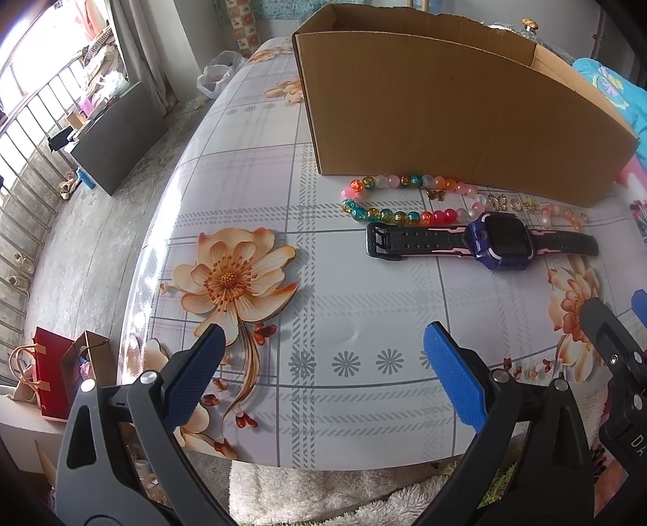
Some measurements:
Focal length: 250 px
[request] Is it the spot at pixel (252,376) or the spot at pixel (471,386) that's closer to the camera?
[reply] spot at pixel (471,386)
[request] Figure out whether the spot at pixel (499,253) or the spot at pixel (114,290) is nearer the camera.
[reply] spot at pixel (499,253)
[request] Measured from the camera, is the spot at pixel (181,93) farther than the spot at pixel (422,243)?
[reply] Yes
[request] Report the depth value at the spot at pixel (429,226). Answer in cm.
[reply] 15.6
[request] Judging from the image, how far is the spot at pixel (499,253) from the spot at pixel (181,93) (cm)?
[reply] 200.0
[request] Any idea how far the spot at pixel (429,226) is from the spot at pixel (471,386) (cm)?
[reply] 11.5
